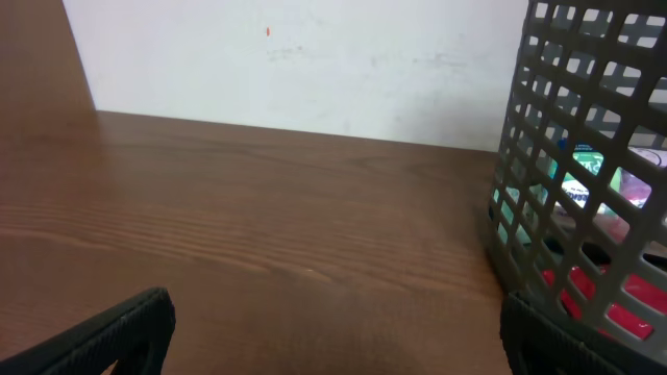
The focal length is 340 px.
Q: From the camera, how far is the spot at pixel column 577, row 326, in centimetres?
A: The camera is 7.0 centimetres from the spot at pixel column 577, row 326.
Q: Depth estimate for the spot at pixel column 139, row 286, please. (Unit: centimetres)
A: Approximately 30.3 centimetres.
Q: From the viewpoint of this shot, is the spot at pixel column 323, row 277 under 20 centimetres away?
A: no
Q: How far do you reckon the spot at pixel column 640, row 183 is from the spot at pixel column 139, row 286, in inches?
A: Close to 14.5 inches.
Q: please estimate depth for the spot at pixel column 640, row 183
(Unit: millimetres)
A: The spot at pixel column 640, row 183 sits about 168 millimetres away.
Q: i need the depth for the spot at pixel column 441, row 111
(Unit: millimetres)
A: 594 millimetres, roughly.
